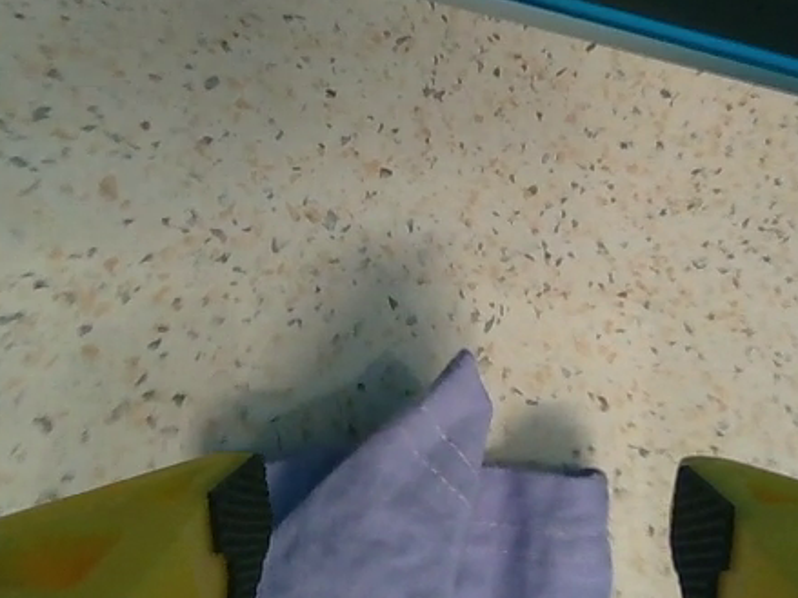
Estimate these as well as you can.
**Question:** Are you pointing at the purple fabric near column 417, row 555 closely enough that the miss is under 0.039 m?
**Answer:** No

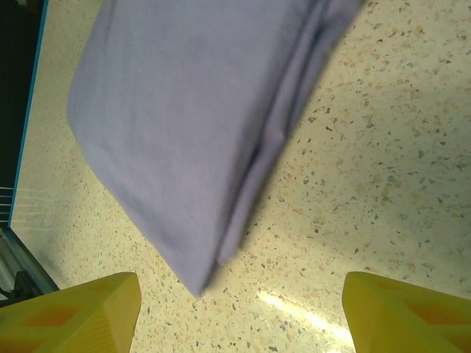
**Question:** Are you pointing at the cloth near column 190, row 90 closely enough that the miss is under 0.03 m?
**Answer:** No

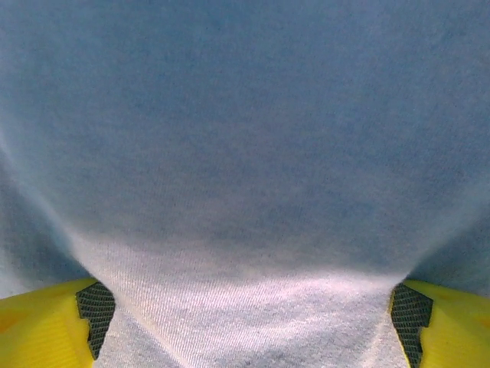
**Question:** Are you pointing at the fabric near column 250, row 164 closely enough that the miss is under 0.02 m?
**Answer:** No

